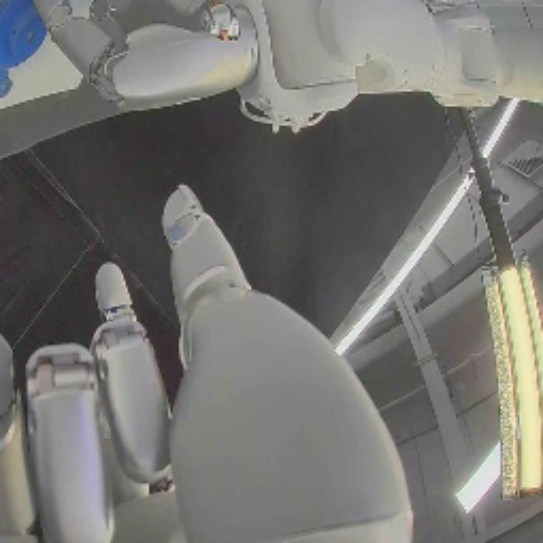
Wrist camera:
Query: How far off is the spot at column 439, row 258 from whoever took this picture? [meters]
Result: Looks like 3.29 m.
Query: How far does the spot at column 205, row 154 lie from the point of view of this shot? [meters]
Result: Close to 0.80 m.
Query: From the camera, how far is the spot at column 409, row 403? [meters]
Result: I'd estimate 2.38 m.
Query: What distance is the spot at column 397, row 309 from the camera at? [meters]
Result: The camera is 2.87 m from the spot at column 397, row 309.
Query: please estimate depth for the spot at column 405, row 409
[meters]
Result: 2.39 m.
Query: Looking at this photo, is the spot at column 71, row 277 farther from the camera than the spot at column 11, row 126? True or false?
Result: true
